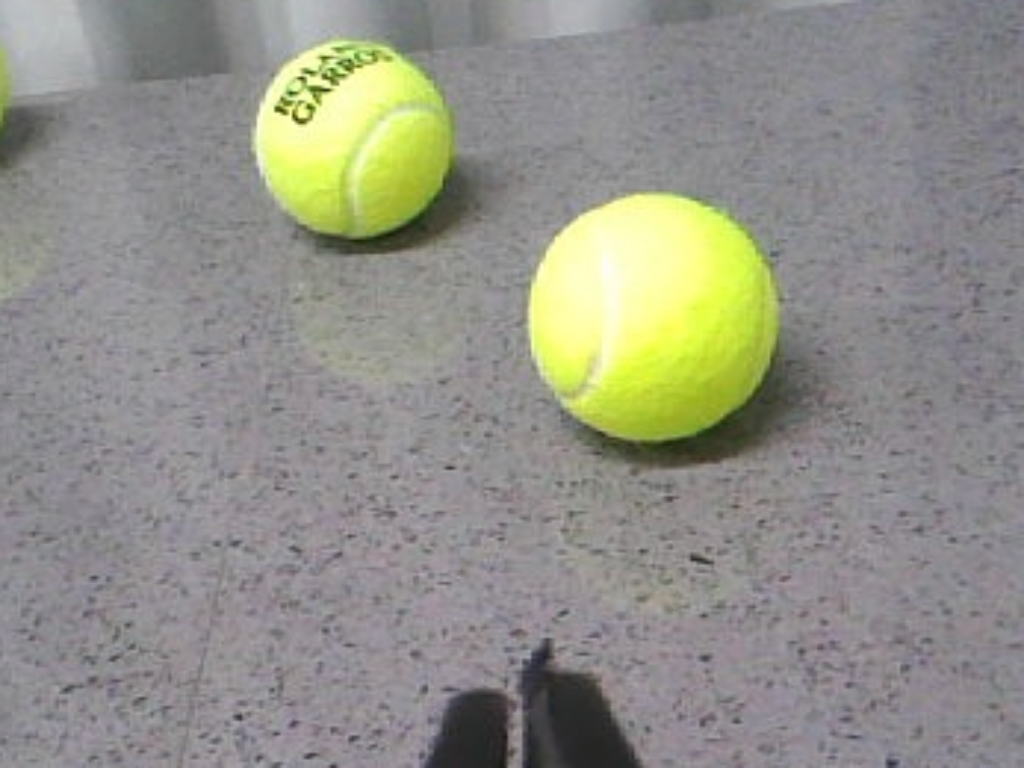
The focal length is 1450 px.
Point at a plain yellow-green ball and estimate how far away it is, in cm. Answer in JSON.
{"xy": [656, 293], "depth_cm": 36.7}
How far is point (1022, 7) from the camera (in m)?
0.620
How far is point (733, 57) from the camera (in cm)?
61.2
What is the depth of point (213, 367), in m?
0.456
